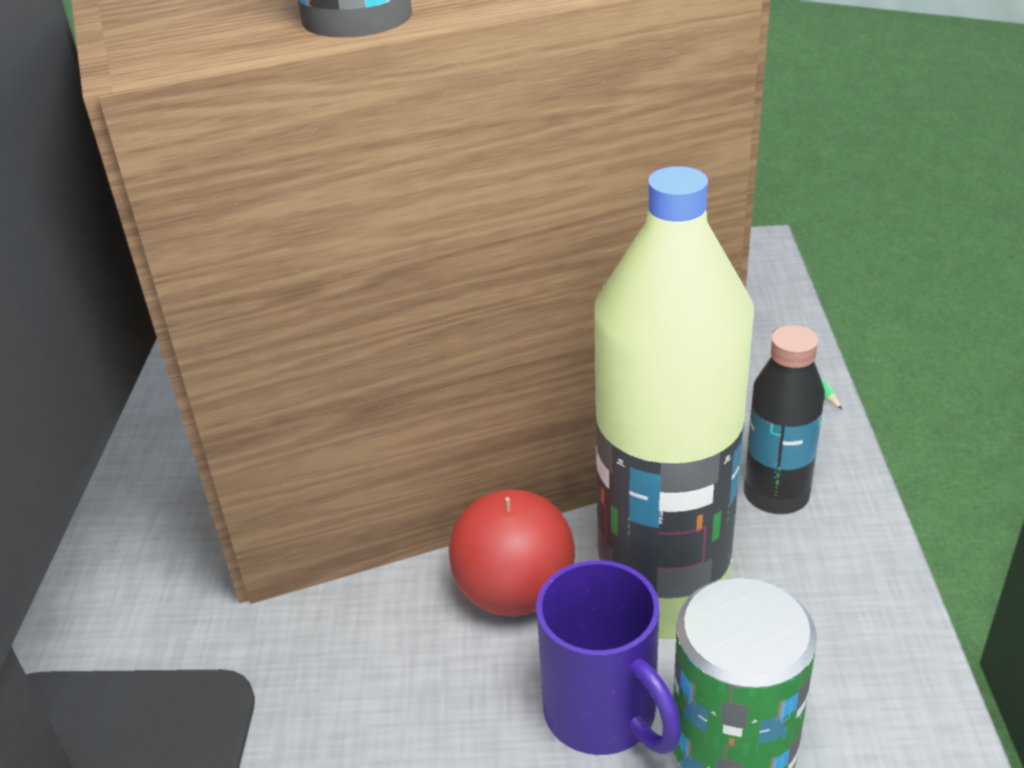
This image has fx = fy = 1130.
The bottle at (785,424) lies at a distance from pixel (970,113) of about 2.519 m.
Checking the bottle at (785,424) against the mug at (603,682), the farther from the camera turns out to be the bottle.
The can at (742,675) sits 0.581 m from the camera.
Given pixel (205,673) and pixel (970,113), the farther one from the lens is pixel (970,113).
